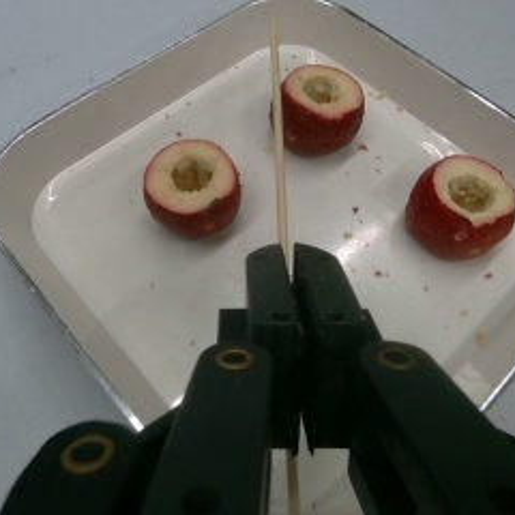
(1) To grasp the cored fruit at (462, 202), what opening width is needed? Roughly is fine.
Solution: About 3 cm
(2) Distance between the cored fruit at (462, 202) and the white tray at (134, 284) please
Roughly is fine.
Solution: About 10 cm
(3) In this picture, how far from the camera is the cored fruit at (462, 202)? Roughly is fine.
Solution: About 14 cm
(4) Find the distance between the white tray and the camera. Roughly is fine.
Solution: About 14 cm
